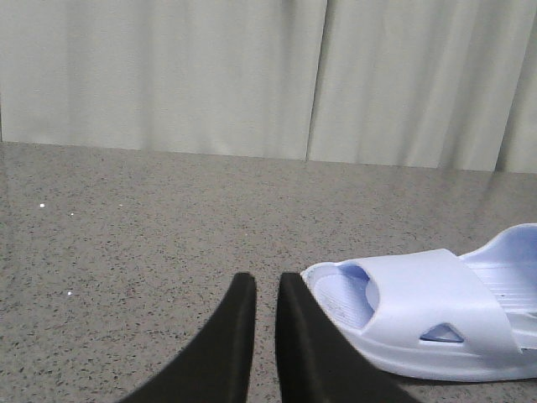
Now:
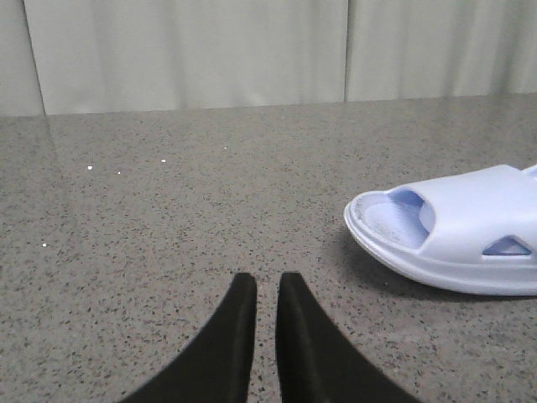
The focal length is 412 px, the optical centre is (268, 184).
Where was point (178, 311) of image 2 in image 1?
[116, 378]
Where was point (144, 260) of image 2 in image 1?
[87, 316]
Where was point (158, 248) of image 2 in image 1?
[103, 303]
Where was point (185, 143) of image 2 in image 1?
[145, 188]
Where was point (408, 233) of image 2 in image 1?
[354, 310]
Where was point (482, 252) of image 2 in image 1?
[420, 337]
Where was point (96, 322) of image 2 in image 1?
[27, 385]
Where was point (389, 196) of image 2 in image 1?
[339, 268]
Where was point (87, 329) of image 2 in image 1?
[17, 393]
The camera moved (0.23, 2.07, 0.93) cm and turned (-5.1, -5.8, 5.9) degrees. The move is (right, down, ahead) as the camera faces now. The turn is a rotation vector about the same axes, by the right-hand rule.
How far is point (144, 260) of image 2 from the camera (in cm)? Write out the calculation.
In image 1: (87, 316)
Lens distortion: small
Without the rotation = (87, 316) rotated by (5.1, 5.8, -5.9) degrees = (150, 287)
Parallax in y = 287 - 260 = 27 px
Pixels from centre = 287 - 184 = 103 px
Depth = (focal length * move down - pixels from centre * move ahead) / parallax = (412 * 2.07 - 103 * 0.93) / 27 = (852.84 - 95.79) / 27 = 757.05 / 27 = 28.0 cm
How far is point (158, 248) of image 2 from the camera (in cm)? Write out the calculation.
In image 1: (103, 303)
Lens distortion: small
Without the rotation = (103, 303) rotated by (5.1, 5.8, -5.9) degrees = (163, 274)
Parallax in y = 274 - 248 = 26 px
Pixels from centre = 274 - 184 = 90 px
Depth = (focal length * move down - pixels from centre * move ahead) / parallax = (412 * 2.07 - 90 * 0.93) / 26 = (852.84 - 83.7) / 26 = 769.14 / 26 = 29.6 cm
